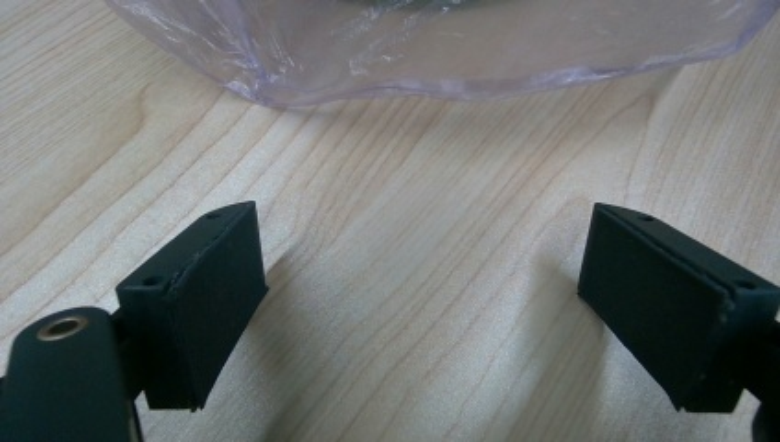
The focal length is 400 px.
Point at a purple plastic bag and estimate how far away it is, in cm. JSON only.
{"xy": [297, 52], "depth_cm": 13.7}
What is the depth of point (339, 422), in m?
0.088
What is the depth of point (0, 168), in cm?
11.7
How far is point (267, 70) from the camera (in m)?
0.134
